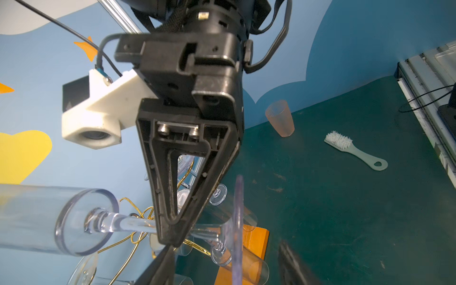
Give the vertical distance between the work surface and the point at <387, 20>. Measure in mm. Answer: 148 millimetres
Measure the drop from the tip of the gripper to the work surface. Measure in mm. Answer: 361 millimetres
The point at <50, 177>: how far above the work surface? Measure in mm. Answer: 433 millimetres
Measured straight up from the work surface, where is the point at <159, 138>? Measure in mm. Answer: 413 millimetres
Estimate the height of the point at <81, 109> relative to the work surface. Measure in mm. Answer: 455 millimetres
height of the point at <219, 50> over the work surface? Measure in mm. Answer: 427 millimetres
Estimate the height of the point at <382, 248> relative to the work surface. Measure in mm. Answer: 0 millimetres
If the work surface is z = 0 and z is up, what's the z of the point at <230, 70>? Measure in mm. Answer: 418 millimetres
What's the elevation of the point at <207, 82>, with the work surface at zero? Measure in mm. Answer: 423 millimetres
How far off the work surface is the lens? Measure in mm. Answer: 445 millimetres
